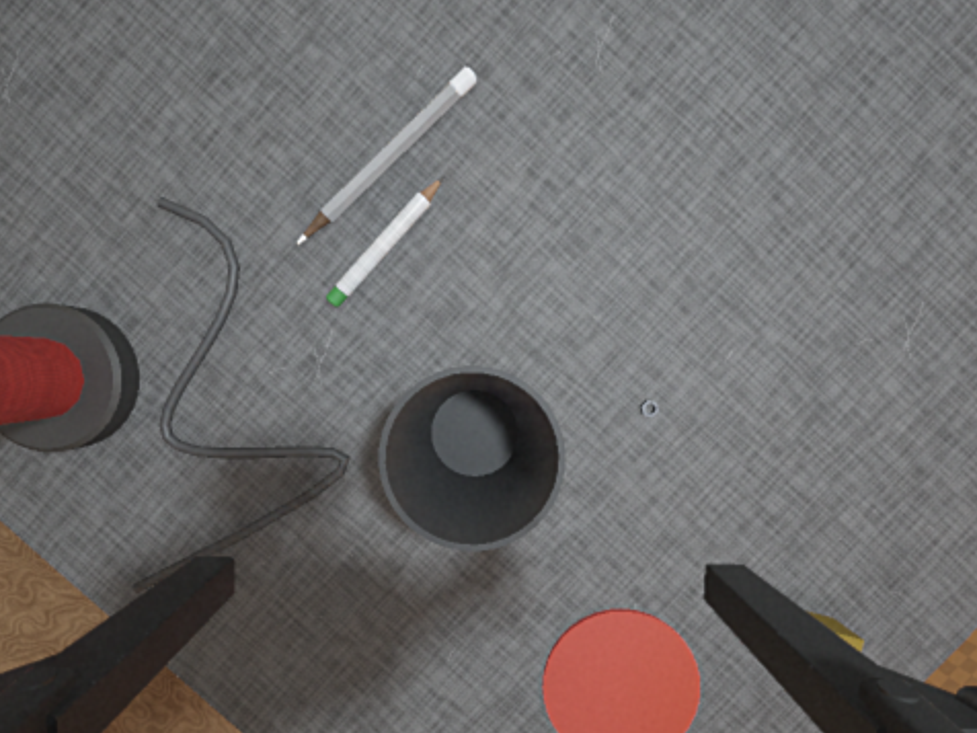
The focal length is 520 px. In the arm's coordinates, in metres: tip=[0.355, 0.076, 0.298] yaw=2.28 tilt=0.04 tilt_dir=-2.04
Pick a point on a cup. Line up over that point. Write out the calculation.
Cup: pixel (473, 458)
Where the gripper would land: (477, 444)
Gap right in the picture ≈ -0.002 m
Gap up in the picture ≈ -0.010 m
Picture right, in the arm's axes = (cos(yaw), sin(yaw)) = (cos(2.28), sin(2.28)) = (-0.651, 0.759)
Picture up, in the arm's axes = (-sin(yaw), cos(yaw)) = (-0.759, -0.651)
Move = gap right × picture right + gap up × picture up = -0.002 × (-0.651, 0.759) + (-0.010) × (-0.759, -0.651) = (0.009, 0.005) m
Goal = tip + move = (0.355, 0.076) + (0.009, 0.005) = (0.364, 0.081) m
Distance to move = √(0.009² + 0.005²) = 0.010 m
Lined up already (within 0.02 m)? 0.010 < 0.02, so yes
